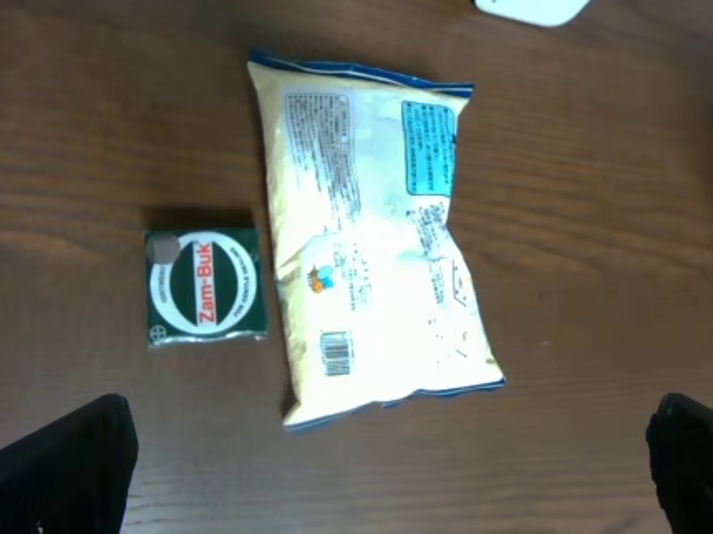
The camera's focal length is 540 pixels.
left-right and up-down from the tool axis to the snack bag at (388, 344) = 0.1 centimeters to the right, 11.7 centimeters down
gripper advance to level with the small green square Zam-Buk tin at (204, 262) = 18.7 centimeters
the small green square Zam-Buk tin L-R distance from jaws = 10.0 centimeters to the left
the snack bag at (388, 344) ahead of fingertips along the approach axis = 17.7 centimeters
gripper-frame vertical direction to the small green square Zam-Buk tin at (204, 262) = down
